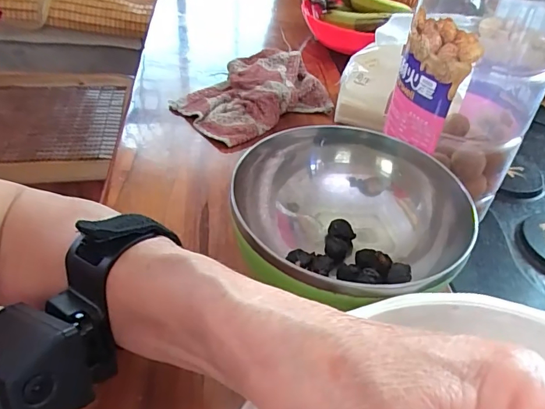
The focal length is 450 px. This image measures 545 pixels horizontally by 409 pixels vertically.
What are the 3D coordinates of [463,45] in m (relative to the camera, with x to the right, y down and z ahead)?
(0.120, -0.099, 0.268)

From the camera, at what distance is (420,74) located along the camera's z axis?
11.90 inches

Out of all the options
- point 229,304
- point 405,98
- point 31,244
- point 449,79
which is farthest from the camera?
point 405,98

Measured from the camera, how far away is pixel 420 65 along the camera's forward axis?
300 millimetres

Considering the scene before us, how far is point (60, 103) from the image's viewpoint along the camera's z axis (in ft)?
3.579

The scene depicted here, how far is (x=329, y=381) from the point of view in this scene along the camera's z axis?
12.3 cm

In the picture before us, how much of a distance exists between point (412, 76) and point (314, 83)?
272mm

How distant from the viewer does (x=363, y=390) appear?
119mm

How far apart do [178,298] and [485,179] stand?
257 millimetres

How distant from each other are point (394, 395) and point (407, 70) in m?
0.256

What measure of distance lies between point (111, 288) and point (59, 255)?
59 millimetres

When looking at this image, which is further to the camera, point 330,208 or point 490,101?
point 490,101

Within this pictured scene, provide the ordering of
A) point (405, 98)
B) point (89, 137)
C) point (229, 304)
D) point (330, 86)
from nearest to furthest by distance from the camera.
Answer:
point (229, 304), point (405, 98), point (330, 86), point (89, 137)

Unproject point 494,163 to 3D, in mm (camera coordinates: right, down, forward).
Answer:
(165, -31, 323)

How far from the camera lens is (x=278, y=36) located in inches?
27.88

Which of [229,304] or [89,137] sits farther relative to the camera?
[89,137]

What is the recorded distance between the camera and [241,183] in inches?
12.17

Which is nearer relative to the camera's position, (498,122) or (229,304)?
(229,304)

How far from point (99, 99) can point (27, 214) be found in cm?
97.8

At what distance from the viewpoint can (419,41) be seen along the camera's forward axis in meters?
0.294

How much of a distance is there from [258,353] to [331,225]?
0.197 m

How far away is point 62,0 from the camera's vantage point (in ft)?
6.249

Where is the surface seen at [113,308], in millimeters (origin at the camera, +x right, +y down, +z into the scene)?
(-69, 45, 202)
